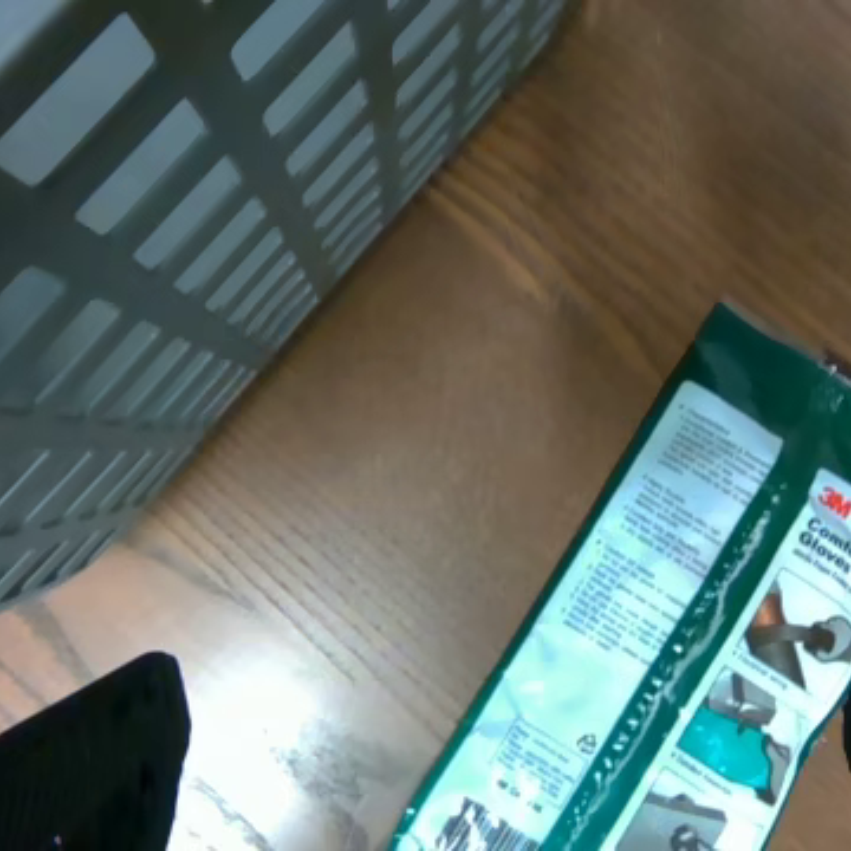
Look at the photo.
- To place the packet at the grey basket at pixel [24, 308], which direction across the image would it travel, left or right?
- Left.
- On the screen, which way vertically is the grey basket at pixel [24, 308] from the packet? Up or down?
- Up.
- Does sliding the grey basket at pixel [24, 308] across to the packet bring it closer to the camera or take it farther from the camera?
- Farther.
